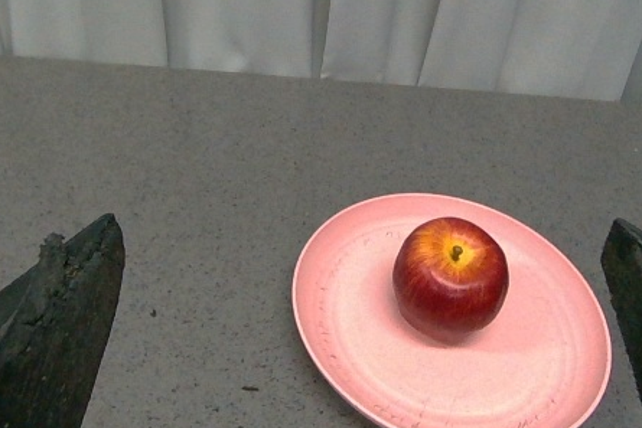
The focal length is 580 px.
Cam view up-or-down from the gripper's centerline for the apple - Down.
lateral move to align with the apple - Right 9 cm.
